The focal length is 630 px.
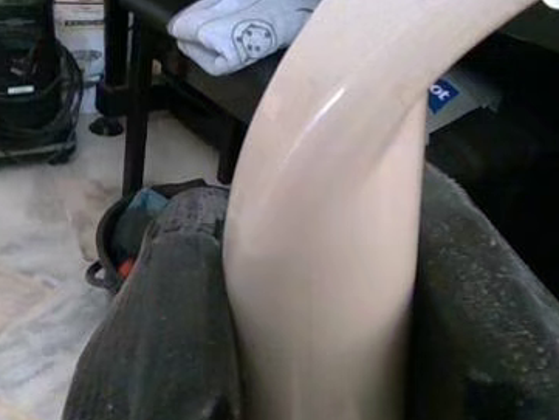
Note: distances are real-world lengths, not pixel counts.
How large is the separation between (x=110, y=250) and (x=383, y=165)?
0.78m

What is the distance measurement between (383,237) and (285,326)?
0.01 m

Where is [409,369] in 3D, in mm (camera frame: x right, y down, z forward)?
(14, 17, 69)

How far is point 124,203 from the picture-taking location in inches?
33.40

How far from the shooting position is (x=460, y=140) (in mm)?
791

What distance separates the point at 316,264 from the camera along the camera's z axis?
6.1 centimetres

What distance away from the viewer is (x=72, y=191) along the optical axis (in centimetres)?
132.8

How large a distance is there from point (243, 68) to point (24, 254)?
22.05 inches

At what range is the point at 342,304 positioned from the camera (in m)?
0.06

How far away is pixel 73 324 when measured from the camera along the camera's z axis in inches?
39.98

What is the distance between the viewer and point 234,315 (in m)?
0.07

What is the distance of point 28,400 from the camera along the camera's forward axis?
88.3cm

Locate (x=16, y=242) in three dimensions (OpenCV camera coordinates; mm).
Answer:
(-505, 62, 1159)

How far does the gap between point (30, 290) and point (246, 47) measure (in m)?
0.56

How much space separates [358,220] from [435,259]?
0.46 inches

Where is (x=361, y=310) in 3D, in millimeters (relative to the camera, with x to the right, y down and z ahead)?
(8, 10, 63)

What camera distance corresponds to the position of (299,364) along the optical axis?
0.07m
